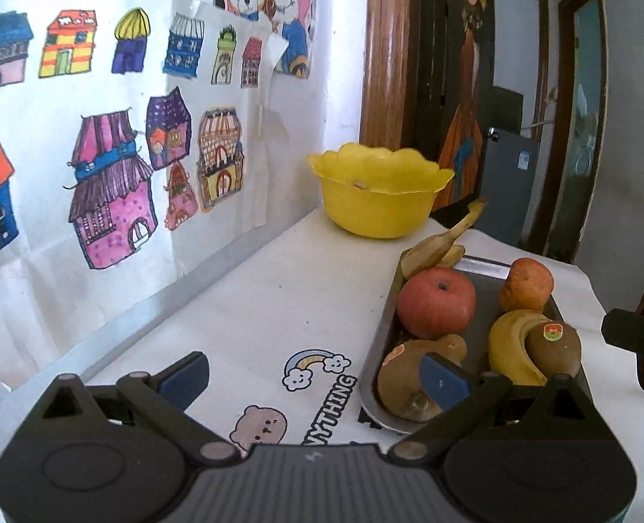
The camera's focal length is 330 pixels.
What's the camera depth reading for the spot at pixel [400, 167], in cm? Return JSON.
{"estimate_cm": 55.0}
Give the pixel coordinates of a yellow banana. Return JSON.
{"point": [509, 345]}
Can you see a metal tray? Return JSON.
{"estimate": true}
